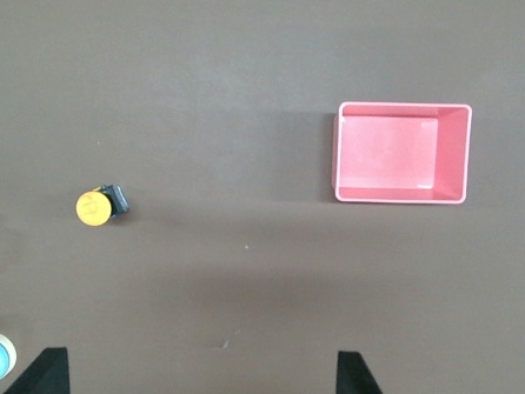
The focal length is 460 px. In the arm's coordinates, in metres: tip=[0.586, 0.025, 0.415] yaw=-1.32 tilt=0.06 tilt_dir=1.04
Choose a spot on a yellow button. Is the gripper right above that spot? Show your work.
Yellow button: at (94, 206)
Spot straight below the gripper: (238, 218)
Offset right in the image ≈ -0.157 m
Offset up in the image ≈ 0.026 m
Image right, in the arm's axes = (cos(yaw), sin(yaw)) = (cos(-1.32), sin(-1.32)) = (0.248, -0.969)
Image up, in the arm's axes = (-sin(yaw), cos(yaw)) = (0.969, 0.248)
Move = offset right × image right + offset up × image up = -0.157 × (0.248, -0.969) + 0.026 × (0.969, 0.248) = (-0.014, 0.159) m
Goal = tip + move = (0.586, 0.025) + (-0.014, 0.159) = (0.572, 0.184) m
Distance to move = √((-0.014)² + 0.159²) = 0.160 m
Lined up (within 0.02 m)? 0.160 ≥ 0.02, so no
